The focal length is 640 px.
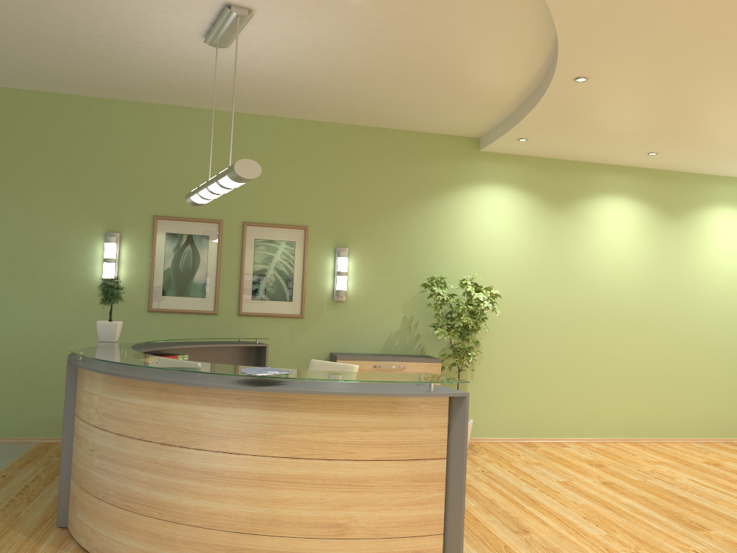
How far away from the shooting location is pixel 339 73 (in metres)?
5.55

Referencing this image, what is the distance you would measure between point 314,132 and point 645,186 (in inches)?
162

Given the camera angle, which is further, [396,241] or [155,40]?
[396,241]

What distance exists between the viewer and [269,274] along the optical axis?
6.84m

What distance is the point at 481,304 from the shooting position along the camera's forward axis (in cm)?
677

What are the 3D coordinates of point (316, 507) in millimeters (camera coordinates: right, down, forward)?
(-260, 1152, 3179)

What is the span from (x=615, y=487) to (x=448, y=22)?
4.15 m

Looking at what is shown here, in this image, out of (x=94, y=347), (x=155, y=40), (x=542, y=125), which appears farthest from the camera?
(x=542, y=125)

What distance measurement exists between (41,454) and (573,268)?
5973 millimetres

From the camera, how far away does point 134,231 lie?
656cm

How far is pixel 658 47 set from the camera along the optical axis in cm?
435

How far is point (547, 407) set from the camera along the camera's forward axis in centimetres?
748

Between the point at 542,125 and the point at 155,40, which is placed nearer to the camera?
the point at 155,40

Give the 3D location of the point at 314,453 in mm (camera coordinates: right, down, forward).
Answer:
(-271, 886, 3188)

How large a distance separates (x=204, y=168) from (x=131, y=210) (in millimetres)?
861

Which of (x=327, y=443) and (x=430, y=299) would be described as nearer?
(x=327, y=443)

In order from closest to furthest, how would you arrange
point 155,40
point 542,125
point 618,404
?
point 155,40 < point 542,125 < point 618,404

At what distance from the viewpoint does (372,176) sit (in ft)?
23.4

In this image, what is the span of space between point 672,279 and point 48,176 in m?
7.20

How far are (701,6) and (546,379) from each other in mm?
4670

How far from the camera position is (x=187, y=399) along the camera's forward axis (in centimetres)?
331

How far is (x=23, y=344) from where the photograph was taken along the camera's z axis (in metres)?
6.30

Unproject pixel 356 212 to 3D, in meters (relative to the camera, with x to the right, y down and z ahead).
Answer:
(-0.13, -0.71, 7.07)
